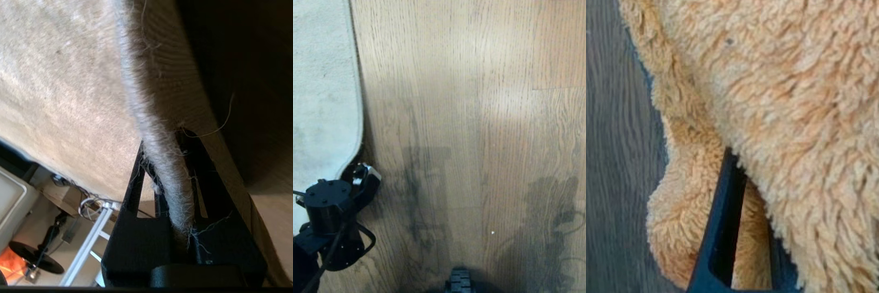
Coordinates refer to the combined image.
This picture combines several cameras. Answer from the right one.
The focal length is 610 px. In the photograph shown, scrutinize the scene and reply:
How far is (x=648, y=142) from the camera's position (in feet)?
1.471

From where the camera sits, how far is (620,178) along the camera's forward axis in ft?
1.524

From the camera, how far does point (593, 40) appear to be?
1.342 ft

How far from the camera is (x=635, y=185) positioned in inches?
18.40

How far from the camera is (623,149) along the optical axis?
1.483ft
